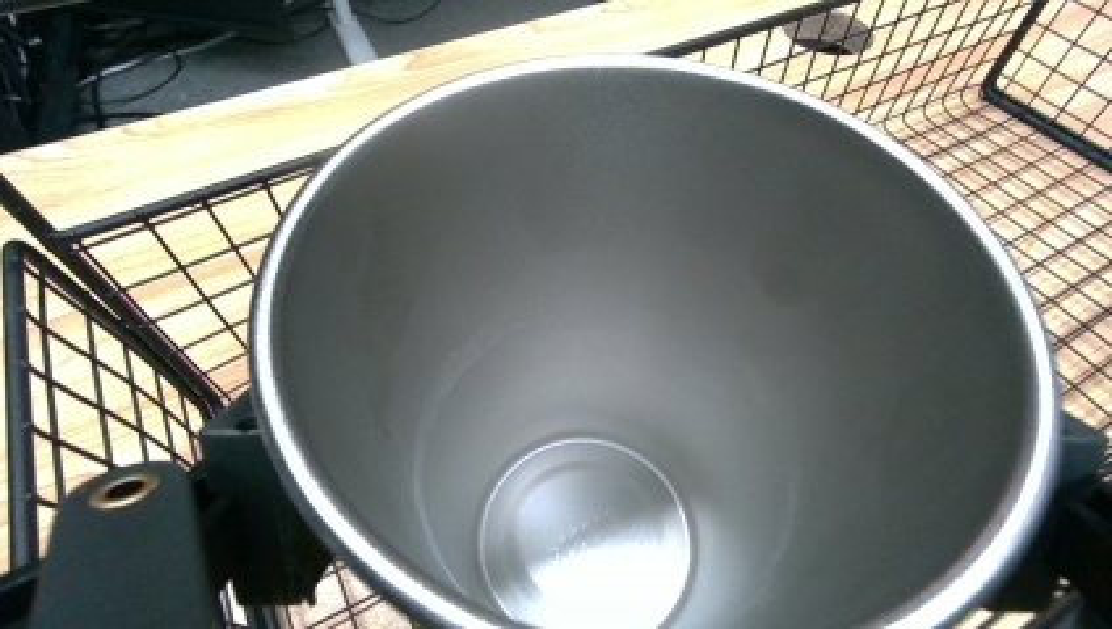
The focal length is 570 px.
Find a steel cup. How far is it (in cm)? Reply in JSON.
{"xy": [656, 344], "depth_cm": 11.3}
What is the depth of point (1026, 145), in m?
0.26
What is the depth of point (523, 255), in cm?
10.0
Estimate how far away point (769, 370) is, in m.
0.10
